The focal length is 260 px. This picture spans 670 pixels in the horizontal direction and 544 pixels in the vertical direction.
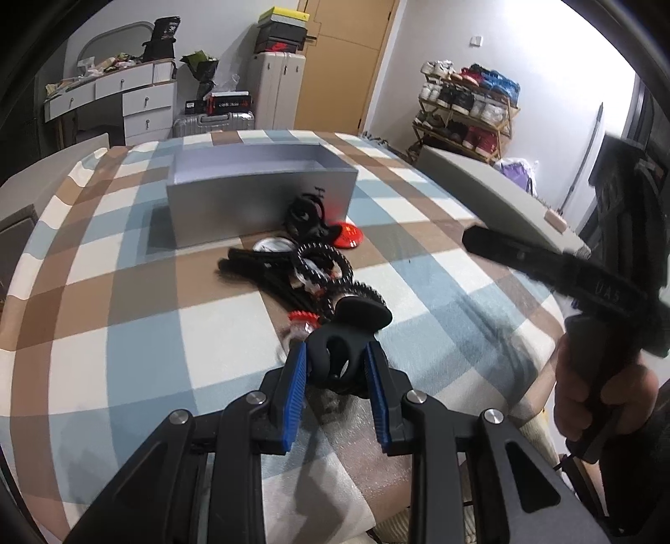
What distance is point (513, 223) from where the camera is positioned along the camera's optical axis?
0.387m

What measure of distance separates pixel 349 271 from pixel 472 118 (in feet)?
5.103

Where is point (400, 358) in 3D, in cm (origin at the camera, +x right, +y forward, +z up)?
(4.6, 17.4, -5.2)

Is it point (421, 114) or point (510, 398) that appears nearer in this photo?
point (510, 398)

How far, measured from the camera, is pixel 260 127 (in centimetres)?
140.3

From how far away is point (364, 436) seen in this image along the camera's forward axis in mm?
130

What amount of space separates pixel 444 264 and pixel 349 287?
5.20 inches

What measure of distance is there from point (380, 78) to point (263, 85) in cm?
135.3

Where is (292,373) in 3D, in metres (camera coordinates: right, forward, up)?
(-0.016, 0.091, -0.033)

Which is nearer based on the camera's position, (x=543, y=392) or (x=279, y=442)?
(x=279, y=442)

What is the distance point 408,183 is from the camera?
0.431 metres

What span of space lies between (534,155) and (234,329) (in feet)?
5.706

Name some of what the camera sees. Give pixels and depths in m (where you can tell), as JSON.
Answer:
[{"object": "black coil hair tie", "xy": [364, 293]}, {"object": "black clip", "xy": [335, 368], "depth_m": 0.120}, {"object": "dark bead bracelet", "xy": [323, 260]}, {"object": "red round badge", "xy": [347, 234]}, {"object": "open grey box", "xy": [259, 196], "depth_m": 0.213}]

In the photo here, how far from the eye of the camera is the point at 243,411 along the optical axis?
0.227 feet

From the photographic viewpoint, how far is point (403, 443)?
0.063 meters

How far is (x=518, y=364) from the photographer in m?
0.189

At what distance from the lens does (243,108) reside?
1.121 meters

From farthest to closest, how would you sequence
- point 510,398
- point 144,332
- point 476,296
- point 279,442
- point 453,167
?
point 453,167 > point 476,296 > point 510,398 > point 144,332 > point 279,442
